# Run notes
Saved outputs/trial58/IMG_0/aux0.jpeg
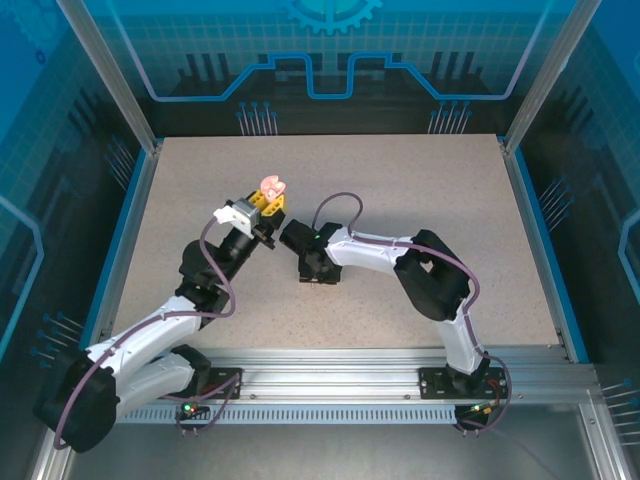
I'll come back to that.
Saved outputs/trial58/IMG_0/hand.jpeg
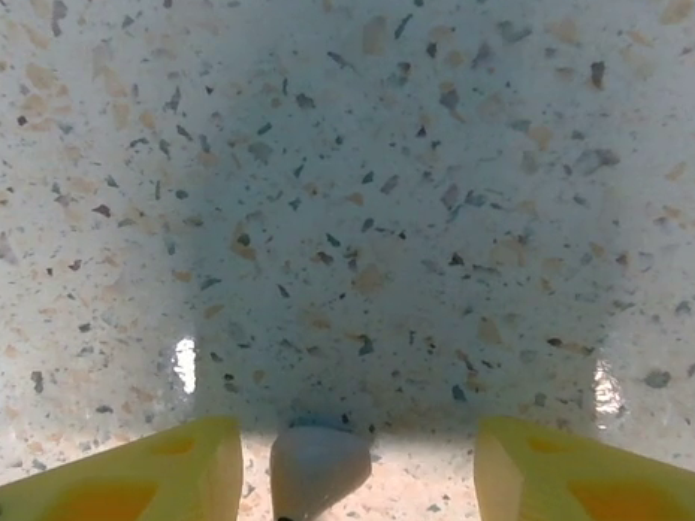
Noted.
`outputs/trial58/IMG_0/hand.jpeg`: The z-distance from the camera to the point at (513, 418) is 8.9 cm.
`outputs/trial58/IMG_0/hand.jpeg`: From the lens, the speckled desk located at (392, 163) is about 8.5 cm away.
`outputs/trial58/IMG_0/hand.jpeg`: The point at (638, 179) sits 8.2 cm from the camera.
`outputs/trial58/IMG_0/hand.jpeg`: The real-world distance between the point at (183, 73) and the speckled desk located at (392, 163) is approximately 3.3 cm.
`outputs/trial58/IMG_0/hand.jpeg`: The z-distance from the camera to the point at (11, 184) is 9.3 cm.
